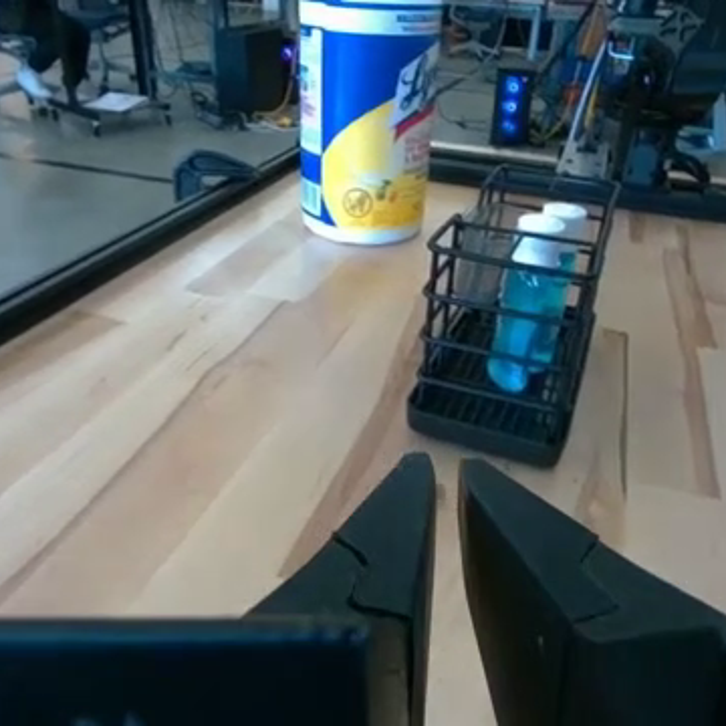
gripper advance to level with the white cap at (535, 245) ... 22.9 cm
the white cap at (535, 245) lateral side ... Right
